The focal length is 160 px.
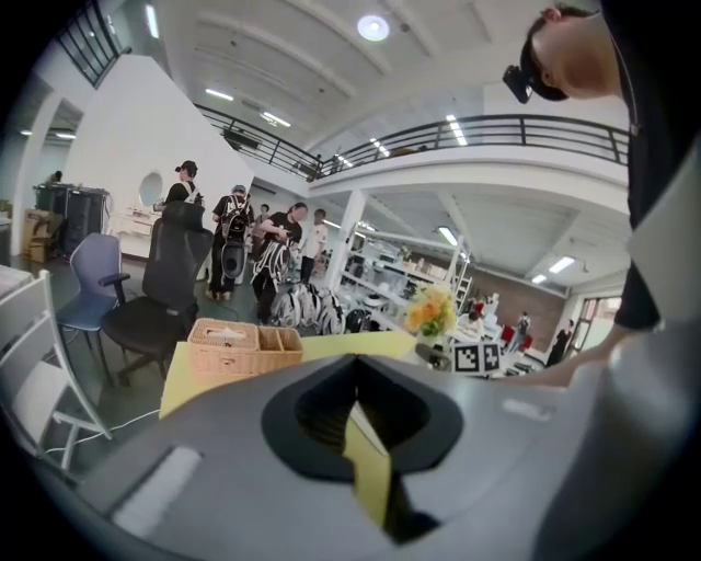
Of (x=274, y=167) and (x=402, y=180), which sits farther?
(x=274, y=167)

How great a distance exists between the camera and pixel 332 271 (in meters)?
3.180

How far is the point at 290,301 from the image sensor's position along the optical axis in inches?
79.80

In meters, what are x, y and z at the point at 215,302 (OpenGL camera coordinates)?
(-1.896, -0.383, -1.882)

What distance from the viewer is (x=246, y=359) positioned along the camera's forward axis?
0.370 meters

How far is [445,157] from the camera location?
170.2cm

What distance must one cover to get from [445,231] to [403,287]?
1959mm

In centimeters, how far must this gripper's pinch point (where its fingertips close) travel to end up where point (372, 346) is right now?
73.3

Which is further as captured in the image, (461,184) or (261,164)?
(261,164)

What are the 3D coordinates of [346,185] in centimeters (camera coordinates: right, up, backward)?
(-12.7, 191.4, -327.1)

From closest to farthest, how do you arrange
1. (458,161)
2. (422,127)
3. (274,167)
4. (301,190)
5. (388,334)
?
(388,334)
(458,161)
(422,127)
(274,167)
(301,190)

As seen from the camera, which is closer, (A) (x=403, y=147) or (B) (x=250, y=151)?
(A) (x=403, y=147)

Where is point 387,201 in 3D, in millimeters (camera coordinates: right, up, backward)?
(865, 1863, -3889)

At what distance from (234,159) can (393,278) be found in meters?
3.423

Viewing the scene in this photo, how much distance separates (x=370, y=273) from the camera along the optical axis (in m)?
2.839

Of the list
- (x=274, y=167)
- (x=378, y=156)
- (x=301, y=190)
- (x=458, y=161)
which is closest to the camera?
(x=458, y=161)

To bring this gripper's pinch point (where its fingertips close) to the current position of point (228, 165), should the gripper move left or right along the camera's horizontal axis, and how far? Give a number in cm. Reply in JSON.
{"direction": "left", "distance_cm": 212.5}

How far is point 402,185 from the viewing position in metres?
2.304

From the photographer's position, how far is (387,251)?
8.186 feet

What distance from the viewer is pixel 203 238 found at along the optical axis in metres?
0.868

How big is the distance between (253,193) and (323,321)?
181.18 inches

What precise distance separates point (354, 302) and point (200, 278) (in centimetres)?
271.8

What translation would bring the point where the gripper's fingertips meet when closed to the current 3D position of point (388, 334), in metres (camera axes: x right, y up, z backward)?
(0.212, -0.315, -0.866)

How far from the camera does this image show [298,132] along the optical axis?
17.895ft

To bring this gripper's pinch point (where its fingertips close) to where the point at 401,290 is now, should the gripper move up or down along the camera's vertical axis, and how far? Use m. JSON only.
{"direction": "down", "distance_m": 0.197}

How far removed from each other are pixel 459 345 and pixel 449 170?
2336 mm

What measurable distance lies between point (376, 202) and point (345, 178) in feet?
3.521
